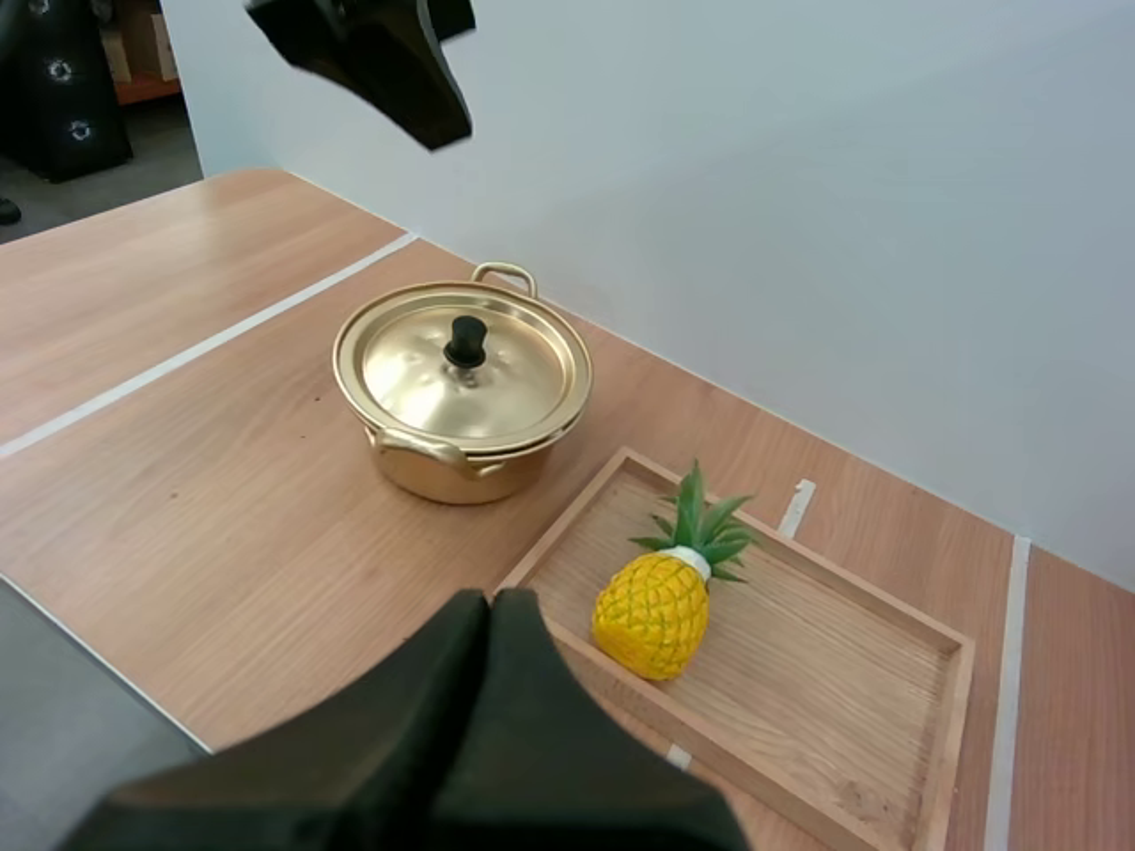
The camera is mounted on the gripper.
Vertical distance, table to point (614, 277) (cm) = 5.4
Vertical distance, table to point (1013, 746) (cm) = 0.0
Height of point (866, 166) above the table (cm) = 21.5
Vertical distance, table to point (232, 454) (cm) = 0.0
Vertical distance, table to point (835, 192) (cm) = 19.2
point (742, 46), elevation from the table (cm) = 25.8
